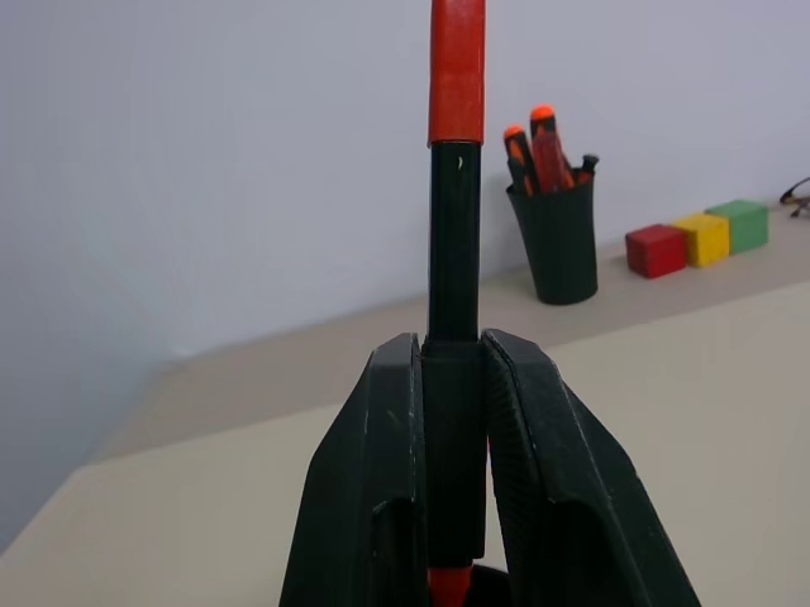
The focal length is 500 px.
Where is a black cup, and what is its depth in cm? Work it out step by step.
Pixel: (561, 237)
Edge pixels: (526, 246), (594, 240)
Apparent size = √((594 − 526)² + (246 − 240)²) = 68 px
True size ≈ 6.3 cm
Distance = focal length × true size / apparent size = 500 × 6.3 / 68 = 46.3 cm
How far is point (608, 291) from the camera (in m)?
0.492
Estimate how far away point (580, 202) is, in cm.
45.2
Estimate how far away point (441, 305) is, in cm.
9.9
